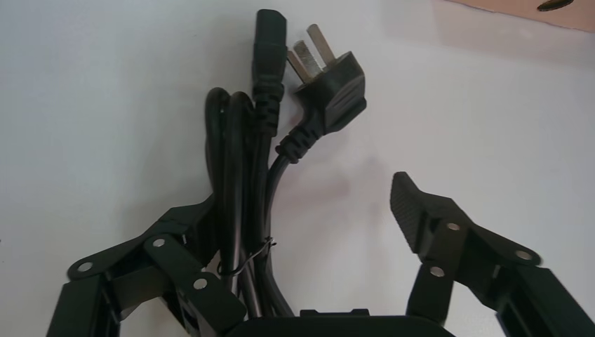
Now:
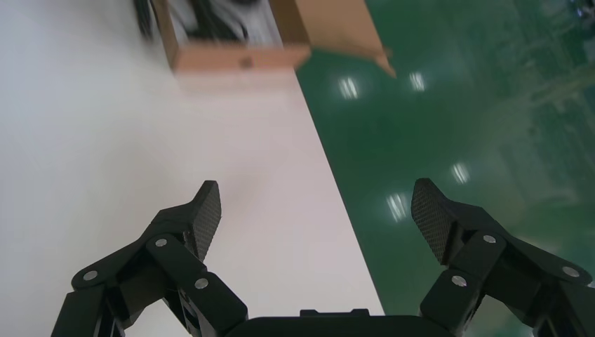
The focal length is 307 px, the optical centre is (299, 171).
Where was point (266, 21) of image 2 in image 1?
out of view
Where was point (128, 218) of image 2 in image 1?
[329, 229]
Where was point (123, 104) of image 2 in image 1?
[358, 28]
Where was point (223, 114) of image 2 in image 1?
[481, 81]
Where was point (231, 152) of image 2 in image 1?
[480, 149]
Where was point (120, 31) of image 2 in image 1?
out of view
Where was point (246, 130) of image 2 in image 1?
[507, 117]
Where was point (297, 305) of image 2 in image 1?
out of view
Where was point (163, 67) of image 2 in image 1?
out of view
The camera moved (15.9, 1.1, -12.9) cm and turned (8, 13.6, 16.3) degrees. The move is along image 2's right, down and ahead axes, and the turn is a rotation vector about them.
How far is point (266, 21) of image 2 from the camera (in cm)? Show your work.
In image 1: out of view, so can't triangulate
Depth ≈ 43.6 cm
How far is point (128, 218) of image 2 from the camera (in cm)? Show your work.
In image 1: (329, 229)
Lens distortion: small
Without the rotation = (329, 229) rotated by (-8, -13.6, -16.3) degrees = (278, 274)
Disparity in x = 278 - 128 = 150 px
Pixels from centre = 278 - 299 = -21 px
Depth = (focal length * move right - pixels from centre * move ahead) / disparity = (307 * 15.9 - (-21) * (-12.9)) / 150 = (4881.3 - 270.9) / 150 = 4610.4 / 150 = 30.7 cm
